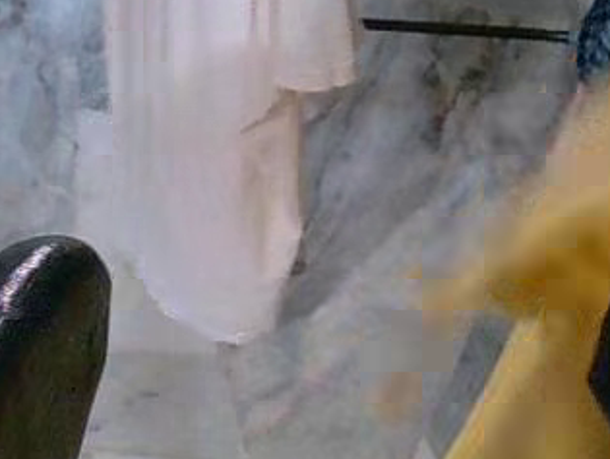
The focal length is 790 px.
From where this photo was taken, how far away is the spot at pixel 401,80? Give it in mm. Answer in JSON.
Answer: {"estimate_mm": 1185}
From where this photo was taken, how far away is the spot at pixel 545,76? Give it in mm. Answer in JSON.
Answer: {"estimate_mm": 1195}
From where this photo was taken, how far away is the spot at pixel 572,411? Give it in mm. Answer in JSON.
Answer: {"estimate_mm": 104}
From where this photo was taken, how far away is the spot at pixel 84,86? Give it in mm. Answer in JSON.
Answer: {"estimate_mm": 1181}
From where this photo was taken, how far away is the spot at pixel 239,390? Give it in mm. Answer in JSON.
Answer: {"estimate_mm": 911}
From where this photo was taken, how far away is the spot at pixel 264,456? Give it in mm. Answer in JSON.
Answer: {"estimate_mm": 870}
